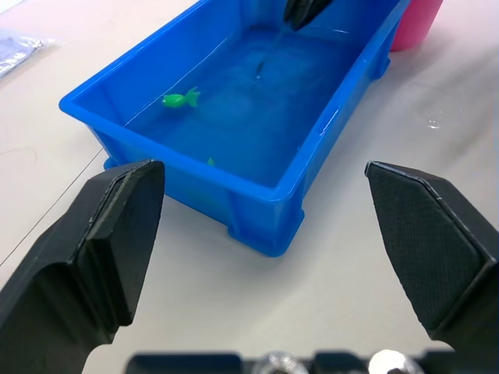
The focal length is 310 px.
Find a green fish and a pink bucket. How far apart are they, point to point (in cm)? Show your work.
Green fish: at (175, 100), depth ≈ 29.5 cm
Pink bucket: at (416, 33), depth ≈ 32.5 cm
Difference in the image plane ≈ 26.6 cm
Depth difference = 32.5 - 29.5 = 3.0 cm
Distance = √(difference in the image plane² + depth difference²) = √(26.6² + 3.0²) = 26.8 cm
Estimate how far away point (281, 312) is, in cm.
19.5
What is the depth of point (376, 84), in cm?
31.1
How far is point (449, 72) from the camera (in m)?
0.31
